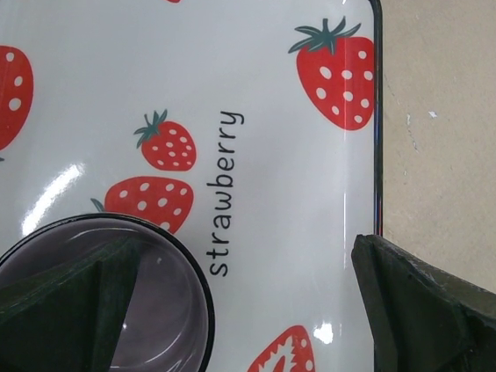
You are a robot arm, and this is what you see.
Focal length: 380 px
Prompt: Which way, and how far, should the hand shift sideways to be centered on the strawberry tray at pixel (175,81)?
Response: Left by 0.053 meters

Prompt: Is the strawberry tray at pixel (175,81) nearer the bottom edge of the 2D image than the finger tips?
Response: No

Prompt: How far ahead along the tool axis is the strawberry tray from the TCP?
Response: 0.136 meters

